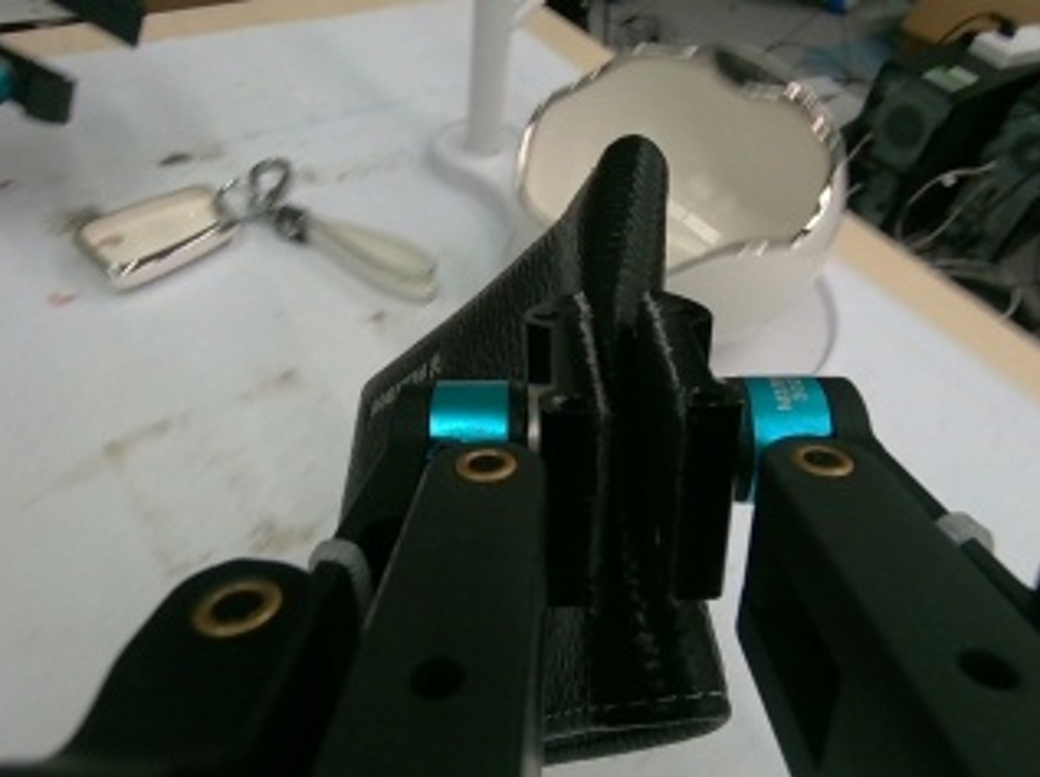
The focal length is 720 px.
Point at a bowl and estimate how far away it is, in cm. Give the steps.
Location: (713, 149)
Edges: (550, 98), (827, 249)
Span in pixels = √((827 − 550)² + (249 − 98)²) = 315 px
True span ≈ 13.3 cm
Distance from the camera = focal length × true span / span in pixels = 720 × 13.3 / 315 = 30.4 cm
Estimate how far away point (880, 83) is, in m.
1.39
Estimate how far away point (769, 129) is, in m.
0.29
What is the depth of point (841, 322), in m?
0.37
